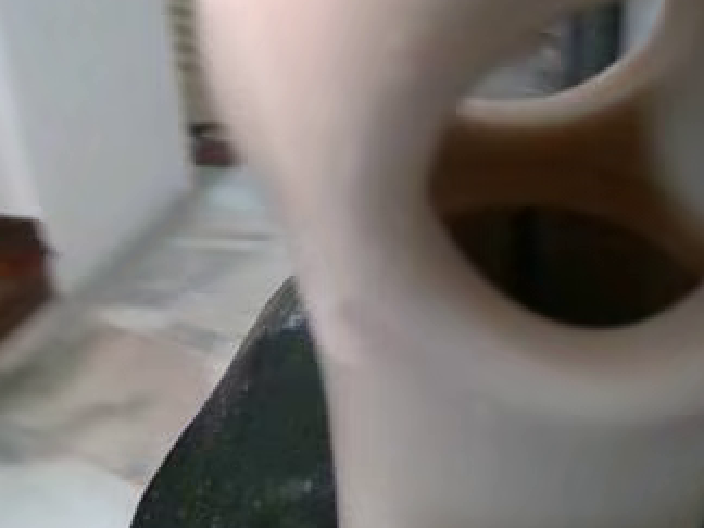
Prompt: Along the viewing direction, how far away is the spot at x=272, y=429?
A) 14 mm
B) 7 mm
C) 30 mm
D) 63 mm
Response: D

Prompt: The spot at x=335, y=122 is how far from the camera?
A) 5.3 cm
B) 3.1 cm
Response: A

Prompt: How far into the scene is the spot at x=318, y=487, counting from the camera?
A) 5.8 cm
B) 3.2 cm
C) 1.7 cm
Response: A

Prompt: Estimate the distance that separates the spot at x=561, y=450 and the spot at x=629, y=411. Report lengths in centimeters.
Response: 0.5 cm

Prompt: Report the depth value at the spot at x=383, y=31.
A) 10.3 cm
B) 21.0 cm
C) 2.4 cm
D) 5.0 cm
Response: D

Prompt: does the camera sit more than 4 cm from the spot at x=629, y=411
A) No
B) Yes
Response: B

